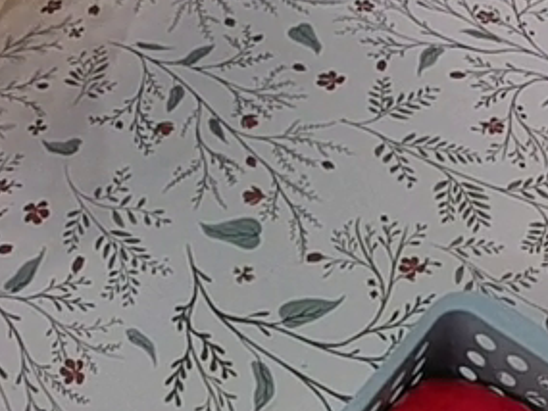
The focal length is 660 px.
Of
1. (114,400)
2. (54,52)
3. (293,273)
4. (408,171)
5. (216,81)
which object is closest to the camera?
(114,400)

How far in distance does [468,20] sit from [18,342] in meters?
0.361

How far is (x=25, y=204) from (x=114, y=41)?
14.3 cm

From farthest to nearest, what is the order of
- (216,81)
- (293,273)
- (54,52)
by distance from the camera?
(54,52) → (216,81) → (293,273)

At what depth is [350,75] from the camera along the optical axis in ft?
1.365

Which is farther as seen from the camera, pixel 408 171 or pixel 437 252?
pixel 408 171

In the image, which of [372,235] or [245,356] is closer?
[245,356]

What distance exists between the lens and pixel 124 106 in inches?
16.29

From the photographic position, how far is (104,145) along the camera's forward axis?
1.302 ft

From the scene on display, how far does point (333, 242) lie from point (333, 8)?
19.5 centimetres

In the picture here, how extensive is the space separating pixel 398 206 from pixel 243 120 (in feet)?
0.367

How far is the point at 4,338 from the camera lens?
12.85 inches

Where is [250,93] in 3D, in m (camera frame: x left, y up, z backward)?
(0.015, 0.071, -0.412)

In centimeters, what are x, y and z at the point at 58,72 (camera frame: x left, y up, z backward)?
(15.3, 9.3, -43.9)

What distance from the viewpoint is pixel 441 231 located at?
34.5cm

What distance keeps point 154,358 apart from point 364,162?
161mm

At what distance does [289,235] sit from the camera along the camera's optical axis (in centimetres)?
35.2

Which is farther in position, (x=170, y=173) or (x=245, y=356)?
(x=170, y=173)

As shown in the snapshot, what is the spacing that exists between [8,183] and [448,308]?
28.1cm

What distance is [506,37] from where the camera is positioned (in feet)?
1.407

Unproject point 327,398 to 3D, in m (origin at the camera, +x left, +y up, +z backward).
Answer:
(-0.025, -0.091, -0.300)

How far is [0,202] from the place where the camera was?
37.7cm

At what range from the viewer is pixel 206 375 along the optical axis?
310mm
